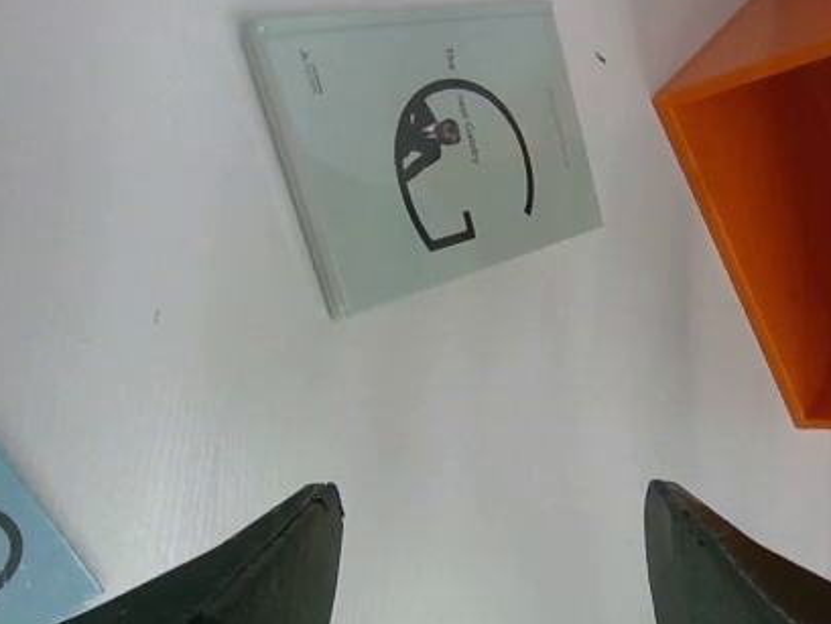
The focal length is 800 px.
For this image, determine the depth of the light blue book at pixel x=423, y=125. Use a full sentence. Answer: The camera sees the light blue book at pixel x=423, y=125 at a depth of 44.3 cm.
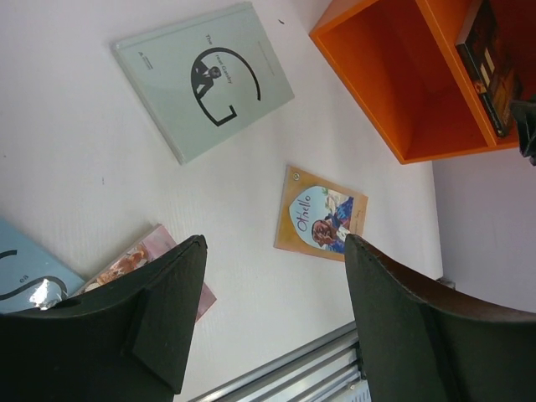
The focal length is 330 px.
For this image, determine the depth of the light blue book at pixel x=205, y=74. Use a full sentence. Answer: The camera sees the light blue book at pixel x=205, y=74 at a depth of 41.5 cm.
